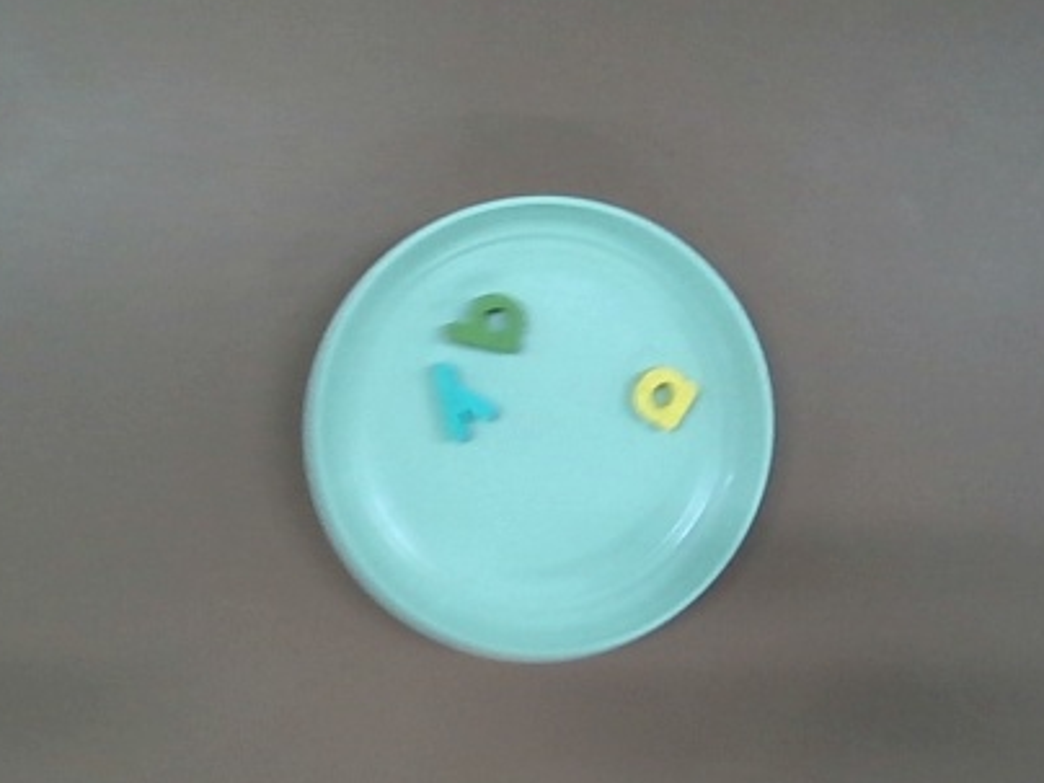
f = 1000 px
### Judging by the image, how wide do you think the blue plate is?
Roughly 200 mm.

